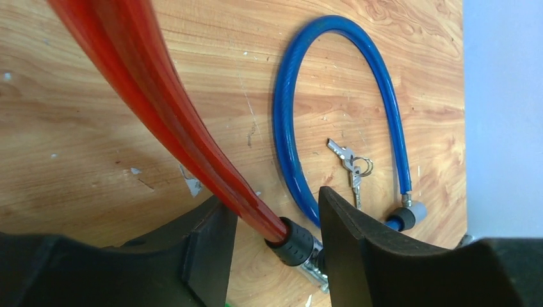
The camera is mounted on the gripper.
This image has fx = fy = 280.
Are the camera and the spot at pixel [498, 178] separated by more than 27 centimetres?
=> Yep
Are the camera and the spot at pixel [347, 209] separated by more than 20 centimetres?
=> Nope
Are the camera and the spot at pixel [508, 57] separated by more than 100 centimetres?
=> Nope
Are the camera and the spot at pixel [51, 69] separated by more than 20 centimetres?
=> Nope
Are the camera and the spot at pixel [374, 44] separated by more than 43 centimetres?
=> Nope
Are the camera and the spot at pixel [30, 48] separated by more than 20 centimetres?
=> Nope
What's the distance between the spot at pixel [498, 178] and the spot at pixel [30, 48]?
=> 77.1 centimetres
